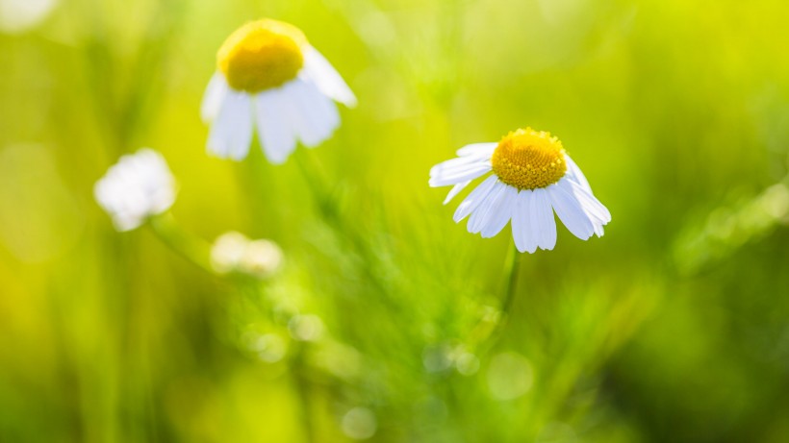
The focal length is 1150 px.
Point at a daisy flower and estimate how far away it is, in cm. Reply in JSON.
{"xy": [521, 189], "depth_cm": 11.3}
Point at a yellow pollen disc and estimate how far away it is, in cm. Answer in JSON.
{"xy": [262, 55], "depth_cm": 12.8}
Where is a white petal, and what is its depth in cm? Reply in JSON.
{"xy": [274, 126], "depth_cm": 12.5}
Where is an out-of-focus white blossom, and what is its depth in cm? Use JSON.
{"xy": [136, 188], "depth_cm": 14.0}
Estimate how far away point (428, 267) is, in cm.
13.8
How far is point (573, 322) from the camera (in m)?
0.140
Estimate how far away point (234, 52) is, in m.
0.129
